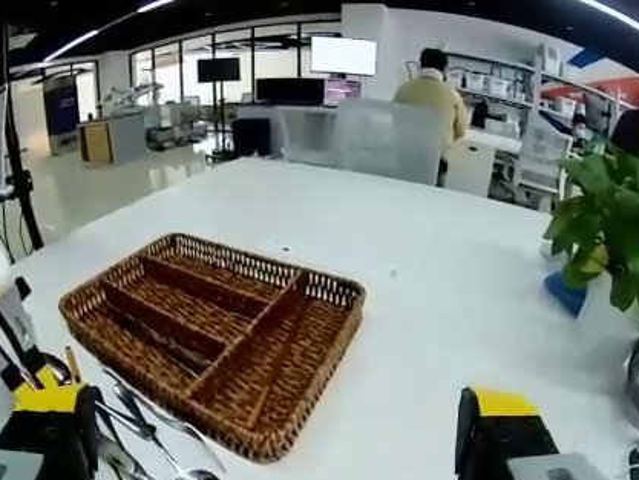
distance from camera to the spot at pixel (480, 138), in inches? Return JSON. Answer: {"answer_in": 111.3}
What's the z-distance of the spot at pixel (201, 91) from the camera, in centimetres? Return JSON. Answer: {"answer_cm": 546.3}
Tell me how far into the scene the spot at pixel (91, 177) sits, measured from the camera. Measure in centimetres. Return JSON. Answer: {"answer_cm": 381.9}
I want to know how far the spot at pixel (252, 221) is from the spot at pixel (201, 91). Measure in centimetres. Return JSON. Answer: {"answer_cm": 591.0}
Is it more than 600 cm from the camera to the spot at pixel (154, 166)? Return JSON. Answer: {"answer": false}
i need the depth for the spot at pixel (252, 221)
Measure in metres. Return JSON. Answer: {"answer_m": 0.704}
